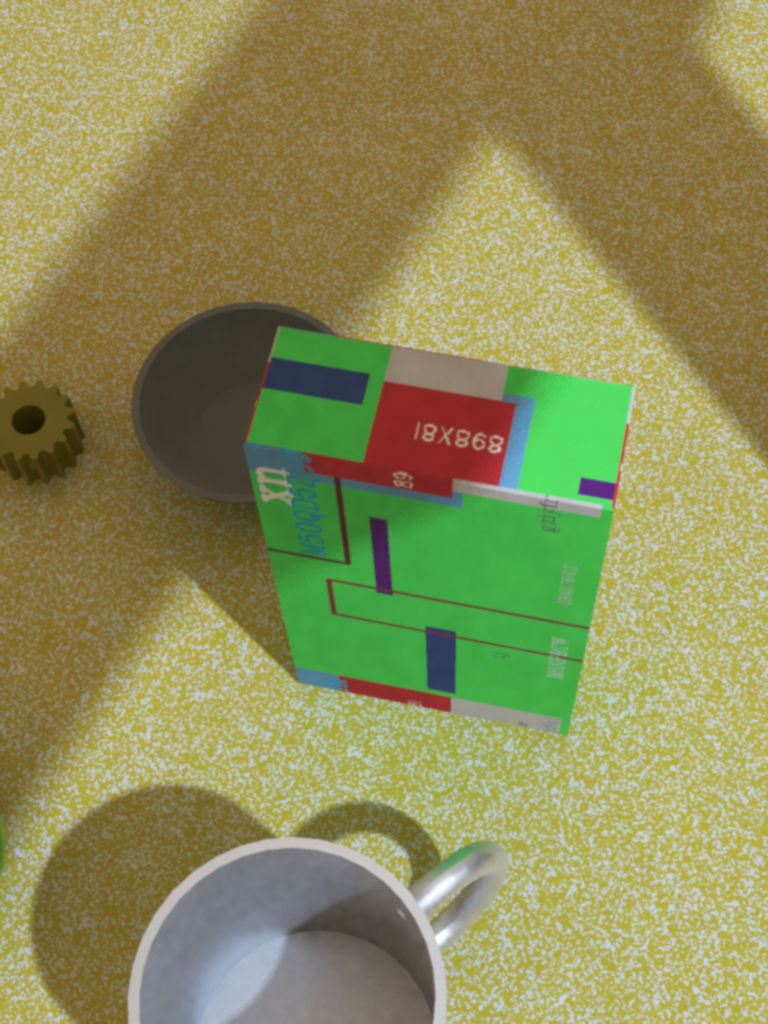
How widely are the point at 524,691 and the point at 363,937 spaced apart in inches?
3.87

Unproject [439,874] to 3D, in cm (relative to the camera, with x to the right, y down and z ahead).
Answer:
(1.6, 10.3, 45.7)

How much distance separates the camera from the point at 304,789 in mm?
569

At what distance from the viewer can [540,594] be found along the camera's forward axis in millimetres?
470

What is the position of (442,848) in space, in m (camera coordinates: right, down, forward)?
(0.020, 0.117, 0.558)

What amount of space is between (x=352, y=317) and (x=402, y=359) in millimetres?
226

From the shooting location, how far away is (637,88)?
0.707 m

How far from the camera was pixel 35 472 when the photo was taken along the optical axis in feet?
2.048

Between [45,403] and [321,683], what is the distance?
0.155 metres

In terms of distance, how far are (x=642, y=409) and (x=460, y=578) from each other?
0.189 metres

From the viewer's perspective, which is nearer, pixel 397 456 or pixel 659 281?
pixel 397 456

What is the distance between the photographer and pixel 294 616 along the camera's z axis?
529 mm

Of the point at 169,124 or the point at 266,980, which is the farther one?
the point at 169,124

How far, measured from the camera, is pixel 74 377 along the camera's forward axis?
2.132ft

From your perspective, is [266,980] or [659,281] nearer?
[266,980]

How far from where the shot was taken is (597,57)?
716 millimetres

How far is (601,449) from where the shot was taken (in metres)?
0.422

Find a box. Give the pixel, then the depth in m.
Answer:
(436, 522), 0.443 m
